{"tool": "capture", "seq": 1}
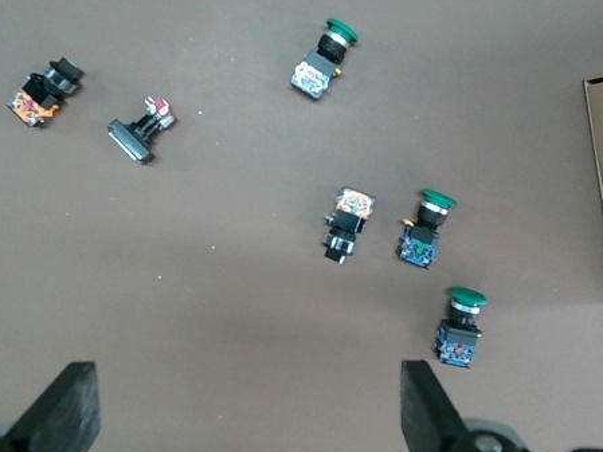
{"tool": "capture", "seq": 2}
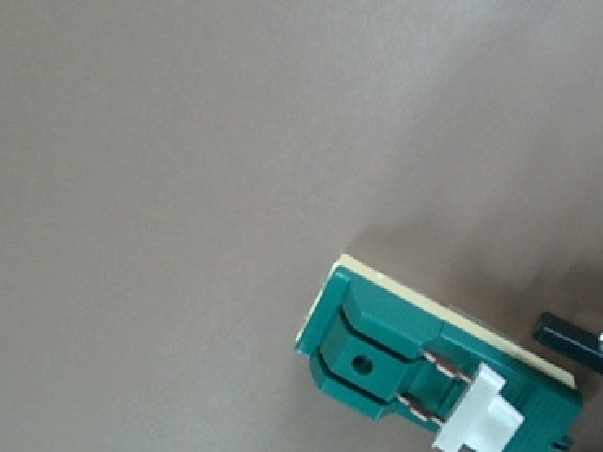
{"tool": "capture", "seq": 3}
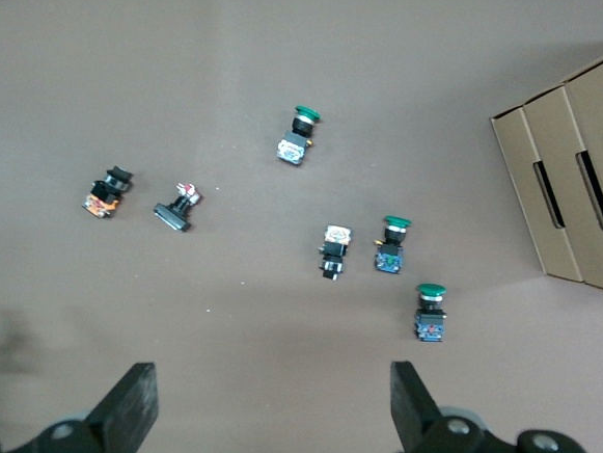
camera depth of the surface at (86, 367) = 613 mm.
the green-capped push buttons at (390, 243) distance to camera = 568 mm.
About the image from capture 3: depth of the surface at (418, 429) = 114 mm.
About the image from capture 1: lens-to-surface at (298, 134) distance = 545 mm.
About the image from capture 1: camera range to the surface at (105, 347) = 572 mm.
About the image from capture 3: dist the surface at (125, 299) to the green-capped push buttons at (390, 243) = 402 mm.
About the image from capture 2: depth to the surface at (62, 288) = 329 mm.
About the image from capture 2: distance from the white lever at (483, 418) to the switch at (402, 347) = 45 mm.
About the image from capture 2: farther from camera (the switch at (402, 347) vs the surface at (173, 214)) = The surface at (173, 214).
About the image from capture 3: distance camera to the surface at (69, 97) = 599 mm.
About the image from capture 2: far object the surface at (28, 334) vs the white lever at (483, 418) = The surface at (28, 334).
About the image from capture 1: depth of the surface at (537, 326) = 572 mm.
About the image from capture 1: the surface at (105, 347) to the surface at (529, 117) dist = 519 mm.
